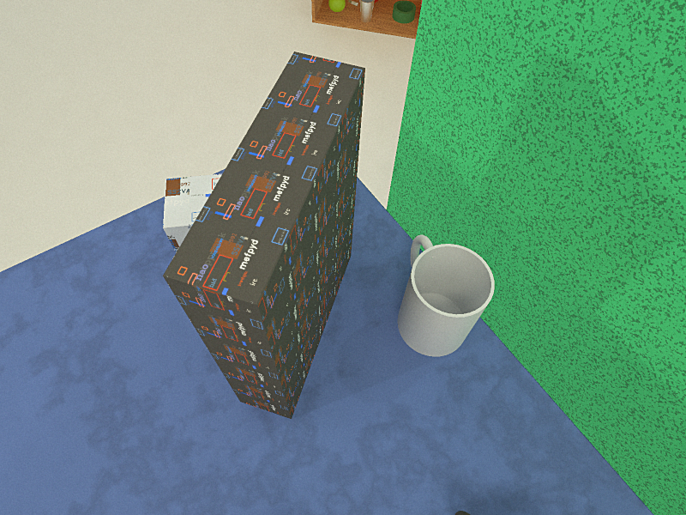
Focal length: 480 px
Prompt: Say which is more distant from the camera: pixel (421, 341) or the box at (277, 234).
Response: Of the two, pixel (421, 341) and the box at (277, 234), the farther is pixel (421, 341).

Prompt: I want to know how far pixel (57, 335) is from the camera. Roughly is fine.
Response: The distance between the lens and pixel (57, 335) is 54 cm.

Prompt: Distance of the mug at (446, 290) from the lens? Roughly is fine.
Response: The estimated depth of the mug at (446, 290) from the camera is 56 cm.

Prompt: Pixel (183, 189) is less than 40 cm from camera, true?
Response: nope

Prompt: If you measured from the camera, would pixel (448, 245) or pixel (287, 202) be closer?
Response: Comparing pixel (448, 245) with pixel (287, 202), the nearer to the camera is pixel (287, 202).

